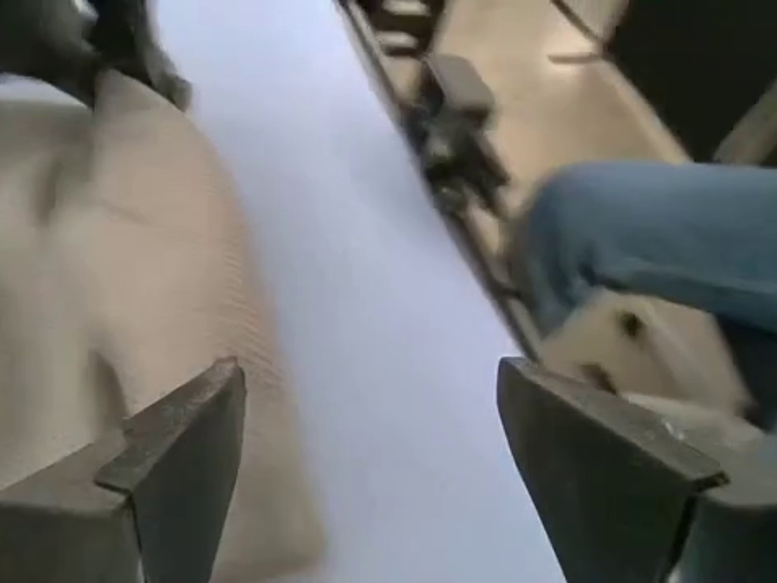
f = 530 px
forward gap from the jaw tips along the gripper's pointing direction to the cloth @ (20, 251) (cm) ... 11.6
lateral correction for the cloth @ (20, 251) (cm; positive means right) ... -13.6
